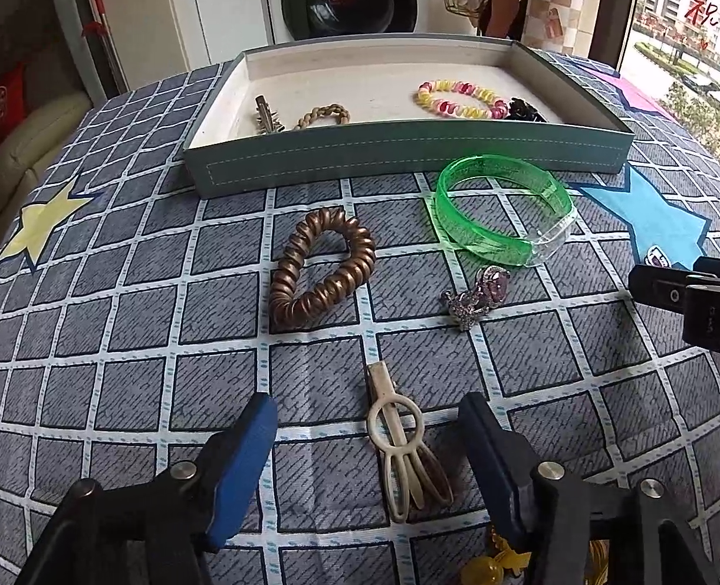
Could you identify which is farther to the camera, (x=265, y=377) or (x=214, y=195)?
(x=214, y=195)

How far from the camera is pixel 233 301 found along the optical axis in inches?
6.17

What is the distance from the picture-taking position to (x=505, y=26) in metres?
0.895

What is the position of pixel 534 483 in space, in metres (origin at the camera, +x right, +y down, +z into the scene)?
(0.040, 0.043, 0.067)

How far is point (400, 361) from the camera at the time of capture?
5.34 inches

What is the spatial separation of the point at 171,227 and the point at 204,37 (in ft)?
4.465

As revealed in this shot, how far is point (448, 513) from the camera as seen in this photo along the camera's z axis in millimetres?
101

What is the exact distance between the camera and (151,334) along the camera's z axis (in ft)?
0.485

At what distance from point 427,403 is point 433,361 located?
1.7cm

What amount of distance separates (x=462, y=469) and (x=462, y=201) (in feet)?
0.444

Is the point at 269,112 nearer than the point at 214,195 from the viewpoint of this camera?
No

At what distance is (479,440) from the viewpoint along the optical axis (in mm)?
91

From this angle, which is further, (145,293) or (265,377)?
(145,293)

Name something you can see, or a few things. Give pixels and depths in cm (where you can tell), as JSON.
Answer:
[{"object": "teal tray", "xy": [404, 161], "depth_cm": 19.6}, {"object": "green bangle", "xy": [502, 209]}, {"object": "beige hair clip", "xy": [404, 456], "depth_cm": 11.2}, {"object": "yellow cord ornament", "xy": [487, 580]}, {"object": "pink gem brooch", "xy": [478, 294], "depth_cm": 13.7}, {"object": "bronze coil hair tie", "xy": [319, 268]}]

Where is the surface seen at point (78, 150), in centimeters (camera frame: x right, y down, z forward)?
(-30.8, -15.8, 28.7)

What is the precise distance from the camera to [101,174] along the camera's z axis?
0.794 feet

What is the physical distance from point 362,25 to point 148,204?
118.7 centimetres

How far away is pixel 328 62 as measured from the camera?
1.032ft
